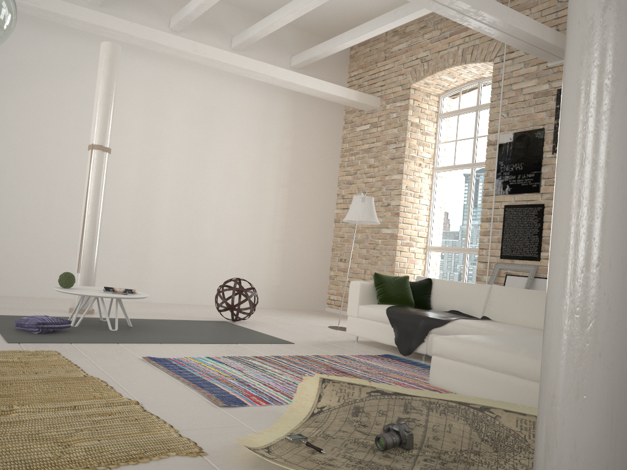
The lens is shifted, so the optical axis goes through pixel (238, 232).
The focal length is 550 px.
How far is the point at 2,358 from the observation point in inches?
140

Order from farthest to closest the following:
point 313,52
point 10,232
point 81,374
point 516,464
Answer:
point 313,52 > point 10,232 > point 81,374 > point 516,464

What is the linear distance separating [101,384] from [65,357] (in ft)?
2.40

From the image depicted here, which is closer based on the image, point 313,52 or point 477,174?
point 477,174

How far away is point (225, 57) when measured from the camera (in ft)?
25.1

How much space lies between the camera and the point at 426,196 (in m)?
8.71

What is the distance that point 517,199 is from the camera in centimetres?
675

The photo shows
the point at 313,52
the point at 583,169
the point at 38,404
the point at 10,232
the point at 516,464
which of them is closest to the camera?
the point at 583,169

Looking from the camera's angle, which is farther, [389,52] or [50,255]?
[389,52]

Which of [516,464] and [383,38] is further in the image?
[383,38]

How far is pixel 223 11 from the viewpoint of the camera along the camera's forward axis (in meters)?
8.63

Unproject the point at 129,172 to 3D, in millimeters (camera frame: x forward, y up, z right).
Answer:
(7916, 861, -1577)

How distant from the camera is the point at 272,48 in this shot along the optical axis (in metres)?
9.09

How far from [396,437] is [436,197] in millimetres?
6817

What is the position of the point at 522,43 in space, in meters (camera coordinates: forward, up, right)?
(6.08, 2.11, 3.17)

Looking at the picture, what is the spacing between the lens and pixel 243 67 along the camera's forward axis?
7784mm

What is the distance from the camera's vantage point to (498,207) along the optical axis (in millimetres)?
6961

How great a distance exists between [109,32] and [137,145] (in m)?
1.65

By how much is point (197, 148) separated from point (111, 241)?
1.96 metres

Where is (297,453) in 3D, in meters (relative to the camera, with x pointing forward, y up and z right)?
(2.33, -0.95, 0.25)

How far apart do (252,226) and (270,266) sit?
751mm

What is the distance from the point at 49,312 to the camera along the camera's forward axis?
5.98 m

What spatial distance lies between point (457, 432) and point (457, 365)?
0.94 m
